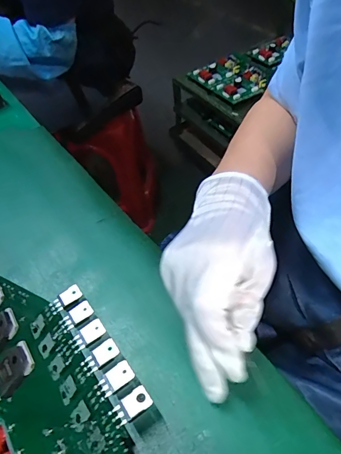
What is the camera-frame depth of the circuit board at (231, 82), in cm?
125.7
